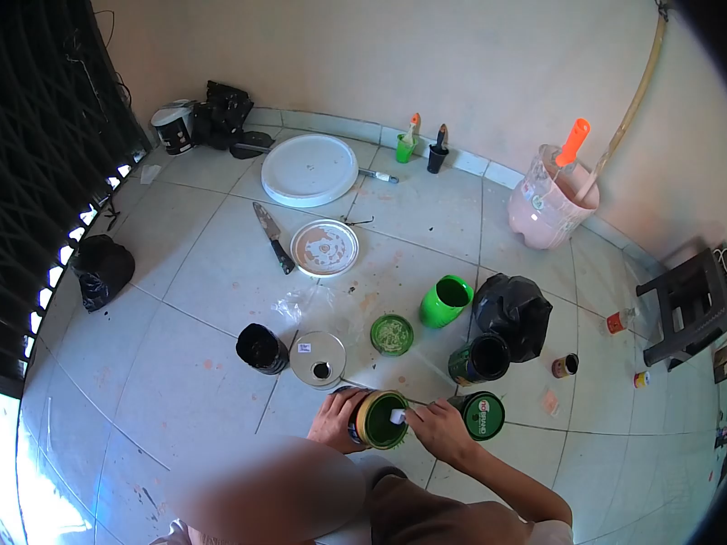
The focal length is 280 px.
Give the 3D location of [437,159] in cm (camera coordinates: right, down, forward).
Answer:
(24.8, -37.5, 85.5)

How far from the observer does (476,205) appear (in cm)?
85.2

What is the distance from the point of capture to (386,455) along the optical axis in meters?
0.51

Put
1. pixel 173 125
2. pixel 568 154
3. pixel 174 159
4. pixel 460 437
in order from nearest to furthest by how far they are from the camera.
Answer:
1. pixel 460 437
2. pixel 568 154
3. pixel 173 125
4. pixel 174 159

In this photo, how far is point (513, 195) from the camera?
29.99 inches

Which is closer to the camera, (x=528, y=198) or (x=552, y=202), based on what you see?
(x=552, y=202)

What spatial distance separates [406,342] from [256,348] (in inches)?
13.48

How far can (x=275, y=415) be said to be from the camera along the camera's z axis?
0.53 m

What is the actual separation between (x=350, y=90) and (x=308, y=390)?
3.064 feet

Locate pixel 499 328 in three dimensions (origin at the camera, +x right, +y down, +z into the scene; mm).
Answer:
(287, 115, 528)

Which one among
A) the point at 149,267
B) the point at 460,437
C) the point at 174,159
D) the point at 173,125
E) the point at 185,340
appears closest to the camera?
the point at 460,437

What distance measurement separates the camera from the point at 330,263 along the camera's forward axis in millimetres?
711

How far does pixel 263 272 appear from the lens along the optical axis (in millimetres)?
678

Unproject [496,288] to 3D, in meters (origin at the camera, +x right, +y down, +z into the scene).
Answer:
(0.308, 0.035, 0.595)

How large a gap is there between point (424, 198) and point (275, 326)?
577mm

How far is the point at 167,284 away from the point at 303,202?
462mm

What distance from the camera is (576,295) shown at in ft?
2.40

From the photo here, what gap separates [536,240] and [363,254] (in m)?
0.54

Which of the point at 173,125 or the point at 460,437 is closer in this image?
the point at 460,437

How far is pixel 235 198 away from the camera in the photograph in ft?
2.61

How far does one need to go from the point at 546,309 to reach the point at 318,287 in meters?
0.55

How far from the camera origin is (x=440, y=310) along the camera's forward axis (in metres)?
0.56
